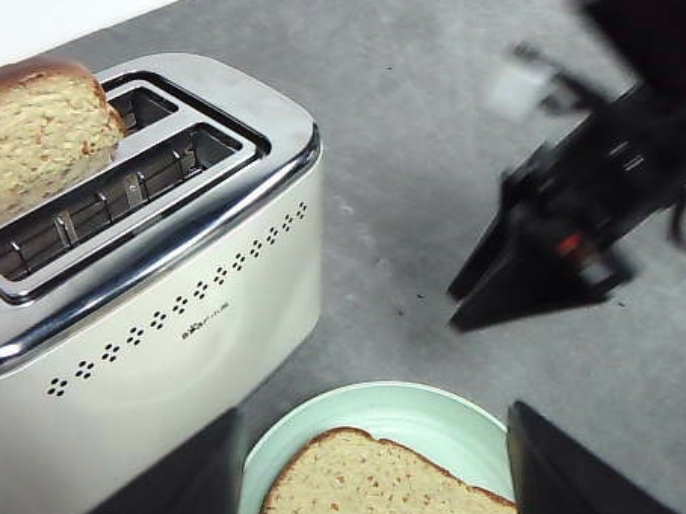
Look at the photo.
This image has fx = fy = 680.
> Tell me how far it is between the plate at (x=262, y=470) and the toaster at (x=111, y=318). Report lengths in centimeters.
17.7 centimeters.
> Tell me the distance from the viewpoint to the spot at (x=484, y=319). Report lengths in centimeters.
41.5 centimeters.
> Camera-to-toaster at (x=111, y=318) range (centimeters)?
31.8 centimeters.
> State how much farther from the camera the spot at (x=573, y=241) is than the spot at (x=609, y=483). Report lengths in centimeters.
28.0 centimeters.
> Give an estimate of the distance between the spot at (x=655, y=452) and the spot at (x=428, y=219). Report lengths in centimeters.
27.1 centimeters.
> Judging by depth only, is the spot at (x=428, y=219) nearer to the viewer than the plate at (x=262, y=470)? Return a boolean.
False
